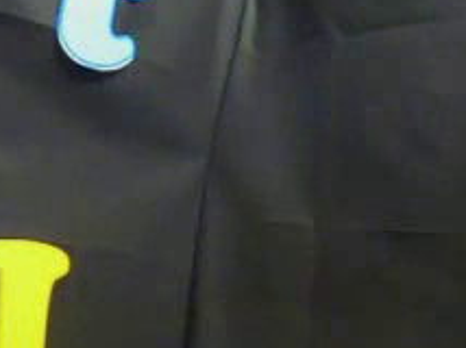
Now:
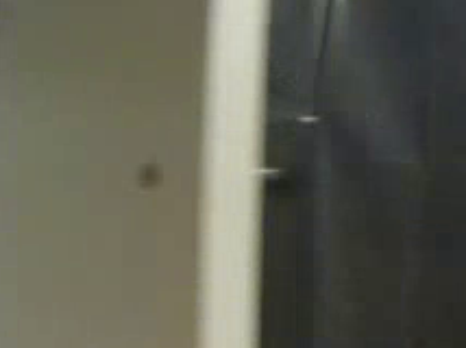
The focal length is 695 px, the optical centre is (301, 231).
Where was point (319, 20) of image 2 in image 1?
[221, 67]
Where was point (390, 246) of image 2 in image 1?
[274, 307]
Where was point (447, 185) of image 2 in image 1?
[335, 248]
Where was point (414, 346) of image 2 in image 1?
out of view
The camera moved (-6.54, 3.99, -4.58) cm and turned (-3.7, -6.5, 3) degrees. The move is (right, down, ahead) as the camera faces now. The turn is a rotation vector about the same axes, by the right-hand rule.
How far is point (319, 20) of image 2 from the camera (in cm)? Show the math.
Match in image 1: (221, 67)
Lens distortion: too large to triangulate
Depth ≈ 136.8 cm
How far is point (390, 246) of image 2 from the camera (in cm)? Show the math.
Match in image 1: (274, 307)
Lens distortion: too large to triangulate
Depth ≈ 126.0 cm
